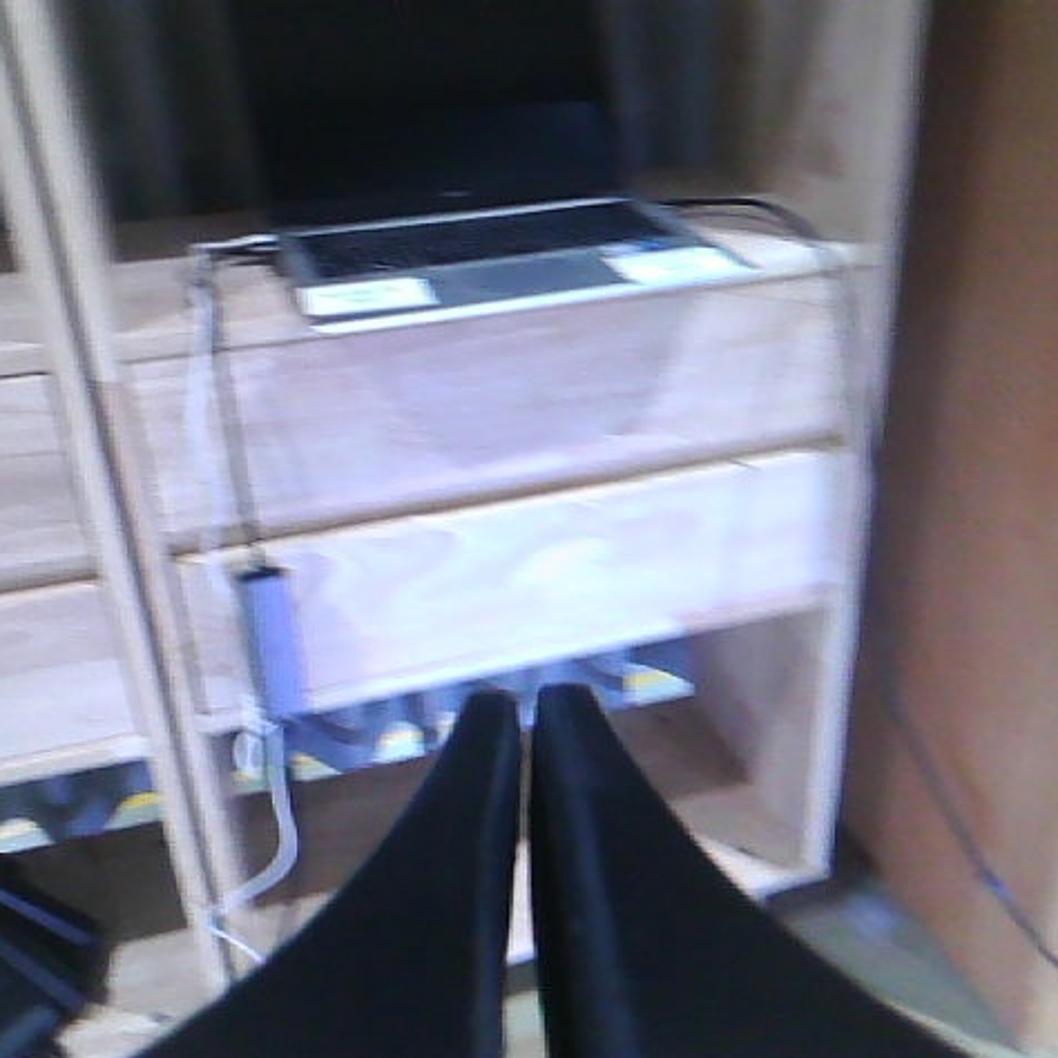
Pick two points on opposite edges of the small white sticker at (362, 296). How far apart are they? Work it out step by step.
Actual size ≈ 8.8 cm
Opposite edges: (300, 304), (431, 289)
Size in pixels = √((431 − 300)² + (304 − 289)²) = 132 px
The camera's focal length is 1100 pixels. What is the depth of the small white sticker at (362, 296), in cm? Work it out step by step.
Depth = focal length × actual size / size in pixels = 1100 × 8.8 / 132 = 73.3 cm
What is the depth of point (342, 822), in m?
1.256
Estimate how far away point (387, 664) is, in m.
0.892
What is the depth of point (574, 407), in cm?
84.7
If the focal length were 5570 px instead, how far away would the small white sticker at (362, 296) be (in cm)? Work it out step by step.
Depth = focal length × actual size / size in pixels = 5570 × 8.8 / 132 = 371.3 cm
